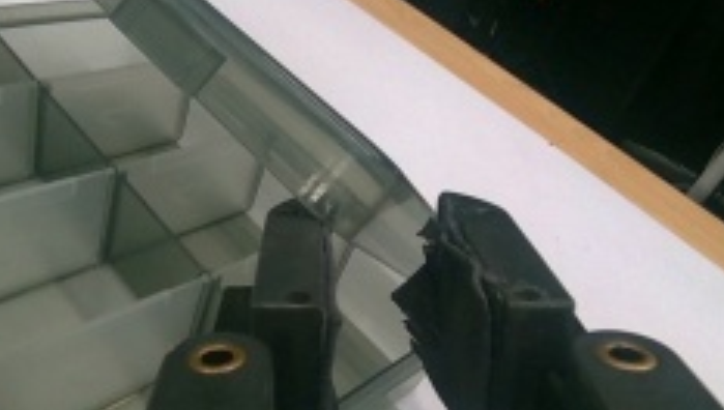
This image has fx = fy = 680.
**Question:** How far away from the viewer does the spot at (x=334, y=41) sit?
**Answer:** The spot at (x=334, y=41) sits 41.1 centimeters from the camera.

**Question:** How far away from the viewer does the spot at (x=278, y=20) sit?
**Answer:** The spot at (x=278, y=20) sits 40.8 centimeters from the camera.

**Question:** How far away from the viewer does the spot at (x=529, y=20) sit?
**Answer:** The spot at (x=529, y=20) sits 198.7 centimeters from the camera.

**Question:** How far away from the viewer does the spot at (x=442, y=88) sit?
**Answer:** The spot at (x=442, y=88) sits 41.1 centimeters from the camera.

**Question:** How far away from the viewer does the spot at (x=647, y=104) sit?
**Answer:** The spot at (x=647, y=104) sits 185.5 centimeters from the camera.

